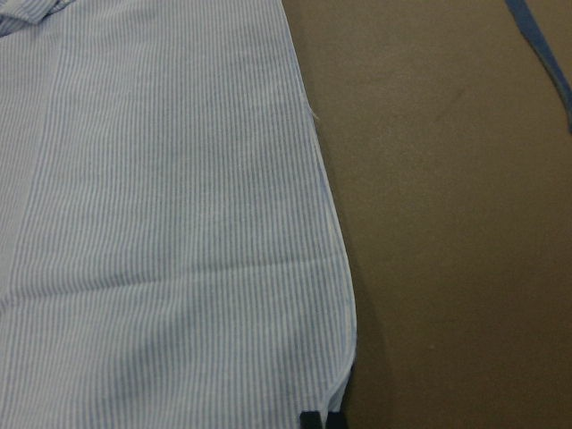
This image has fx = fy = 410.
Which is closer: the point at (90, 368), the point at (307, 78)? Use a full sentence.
Depth-wise, of the point at (90, 368) and the point at (307, 78), the nearer is the point at (90, 368).

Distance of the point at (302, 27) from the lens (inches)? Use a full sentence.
Looking through the camera, the point at (302, 27) is about 9.7in away.

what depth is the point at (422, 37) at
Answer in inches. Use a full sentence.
The point at (422, 37) appears at a camera distance of 8.9in.

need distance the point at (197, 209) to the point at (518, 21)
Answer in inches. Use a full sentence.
The point at (197, 209) and the point at (518, 21) are 7.8in apart.

